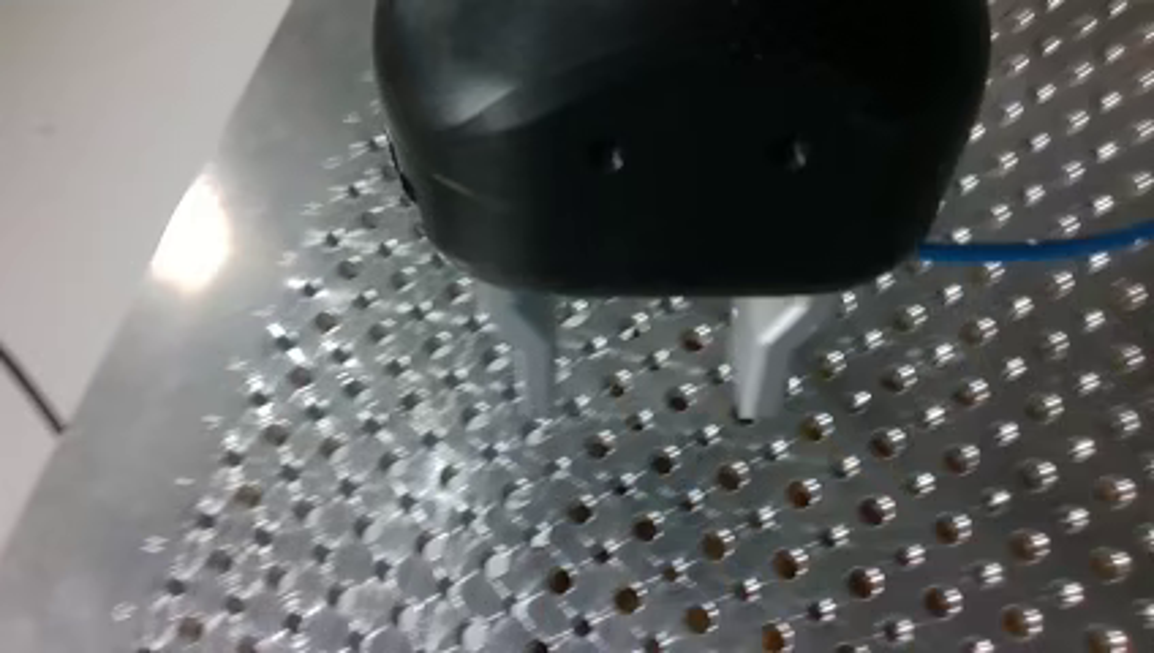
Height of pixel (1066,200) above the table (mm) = 0
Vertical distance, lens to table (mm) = 239
